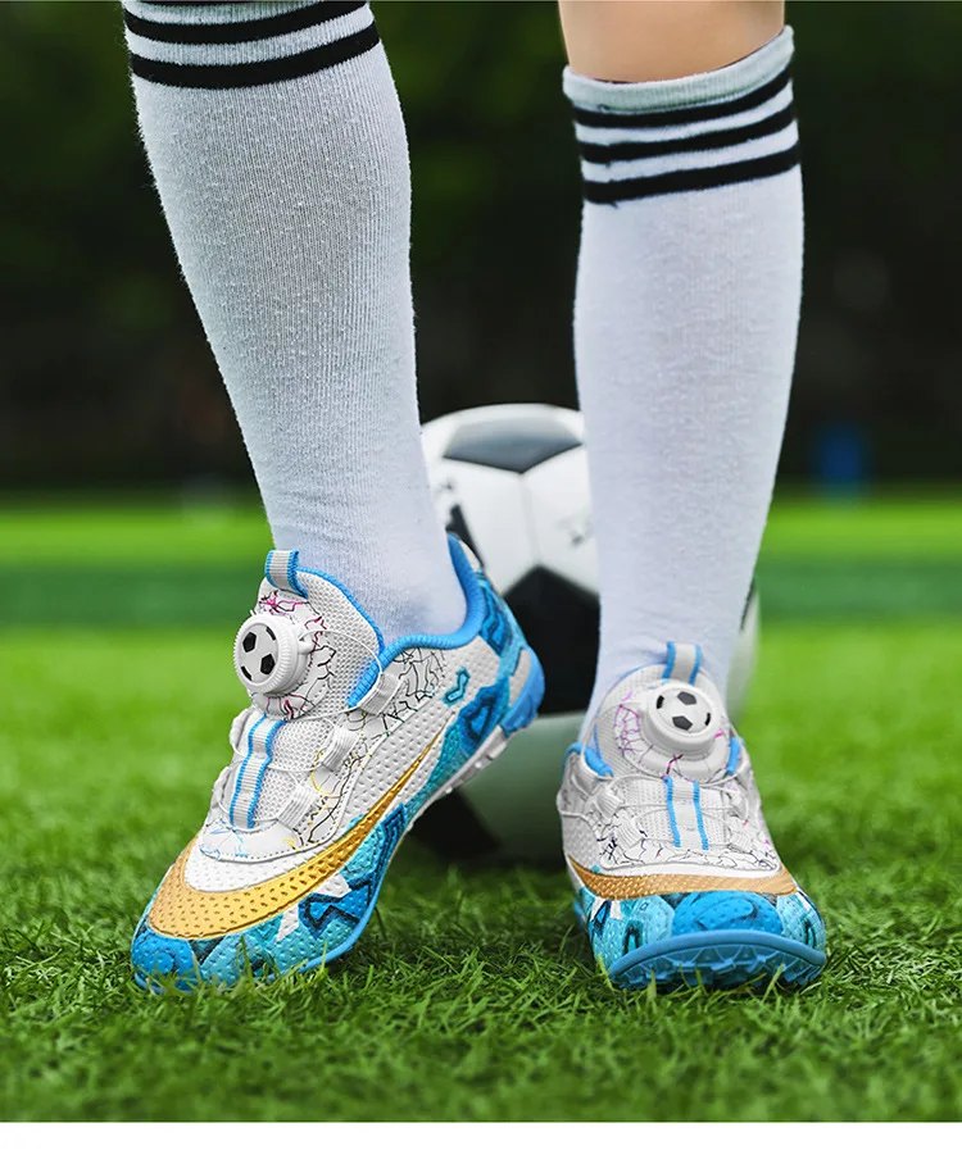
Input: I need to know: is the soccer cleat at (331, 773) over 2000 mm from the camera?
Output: no
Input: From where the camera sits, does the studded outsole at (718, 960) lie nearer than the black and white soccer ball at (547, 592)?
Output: yes
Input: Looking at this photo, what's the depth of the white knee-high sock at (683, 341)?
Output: 92.6 cm
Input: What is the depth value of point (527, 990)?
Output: 84.5 cm
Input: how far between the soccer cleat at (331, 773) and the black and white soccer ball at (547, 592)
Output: 27.0 cm
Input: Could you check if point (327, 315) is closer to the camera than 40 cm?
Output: no
